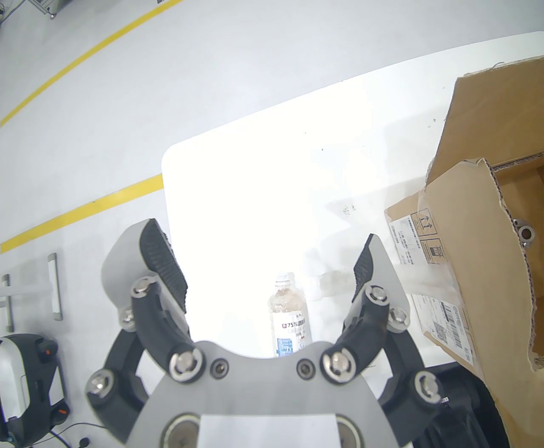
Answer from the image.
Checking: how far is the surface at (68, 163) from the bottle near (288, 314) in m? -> roughly 1.99 m
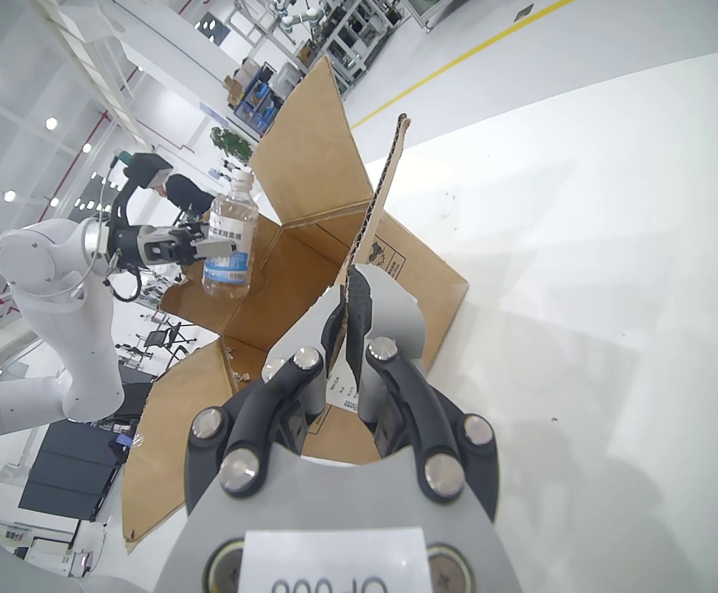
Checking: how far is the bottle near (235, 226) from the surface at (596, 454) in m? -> roughly 0.42 m
